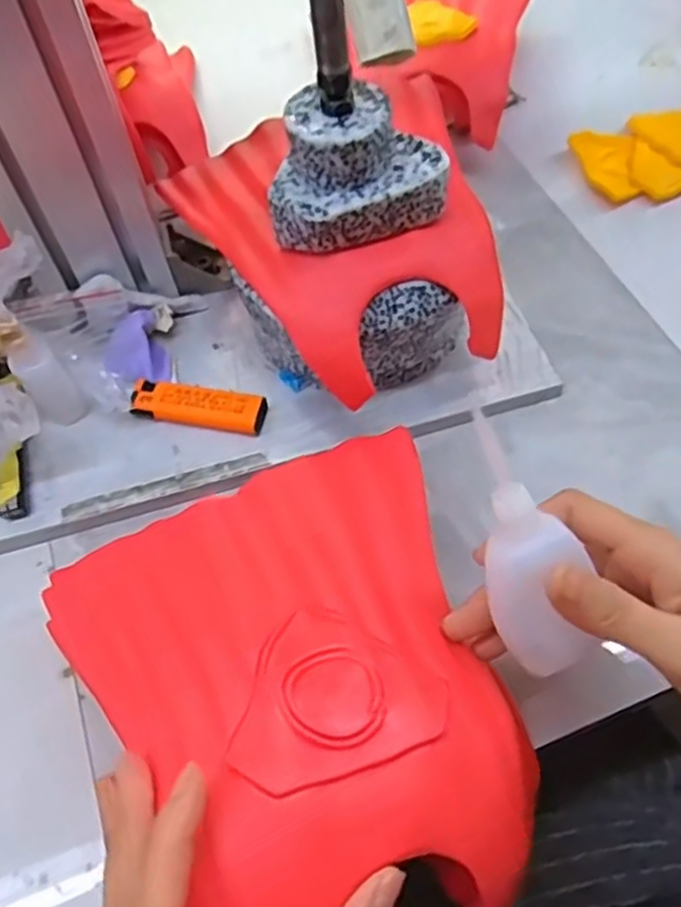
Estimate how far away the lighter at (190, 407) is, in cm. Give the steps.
Edges: (130, 396), (265, 417)
True size ≈ 8.1 cm
Size in the image = √((265 - 130)² + (417 - 396)²) = 137 px
Focal length ≈ 750 px
Depth = focal length × true size / size in the image = 750 × 8.1 / 137 = 44.3 cm
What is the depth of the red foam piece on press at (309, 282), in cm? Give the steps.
Edges: (368, 71), (500, 344)
True size ≈ 17.9 cm
Size in the image = √((500 - 368)² + (344 - 71)²) = 303 px
Depth = focal length × true size / size in the image = 750 × 17.9 / 303 = 44.3 cm
